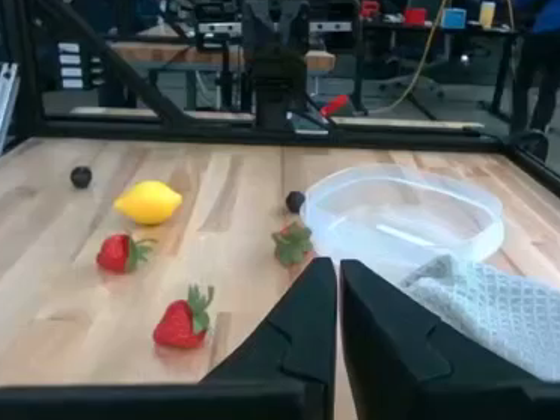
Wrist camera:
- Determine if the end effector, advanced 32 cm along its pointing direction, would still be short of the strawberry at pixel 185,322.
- Nope
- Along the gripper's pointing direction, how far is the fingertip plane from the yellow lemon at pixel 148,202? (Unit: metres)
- 0.343 m.
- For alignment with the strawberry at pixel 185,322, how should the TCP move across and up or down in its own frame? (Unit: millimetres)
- The in-plane displacement from the gripper axis to the strawberry at pixel 185,322 amounts to 89 mm left and 136 mm down.
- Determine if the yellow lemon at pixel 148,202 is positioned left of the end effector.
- Yep
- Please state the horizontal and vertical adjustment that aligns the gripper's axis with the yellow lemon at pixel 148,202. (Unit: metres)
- It's 0.160 m left and 0.116 m down in the gripper's frame.
